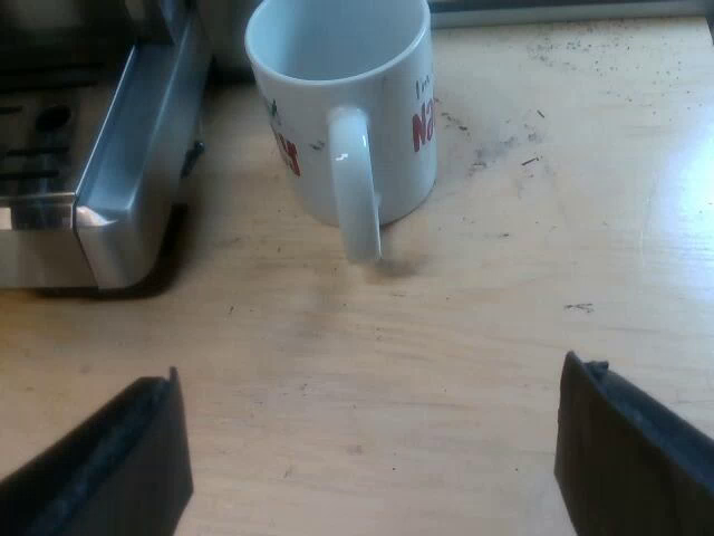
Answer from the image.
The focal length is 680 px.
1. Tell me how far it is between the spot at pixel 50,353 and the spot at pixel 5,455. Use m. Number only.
0.051
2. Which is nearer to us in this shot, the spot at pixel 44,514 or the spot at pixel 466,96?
spot at pixel 44,514
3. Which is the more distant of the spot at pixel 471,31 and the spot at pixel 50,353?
spot at pixel 471,31
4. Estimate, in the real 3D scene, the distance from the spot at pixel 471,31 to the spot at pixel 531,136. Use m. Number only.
0.101
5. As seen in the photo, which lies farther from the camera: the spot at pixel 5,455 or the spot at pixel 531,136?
spot at pixel 531,136
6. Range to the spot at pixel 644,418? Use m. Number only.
0.089
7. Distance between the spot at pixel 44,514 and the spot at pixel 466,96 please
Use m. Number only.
0.367
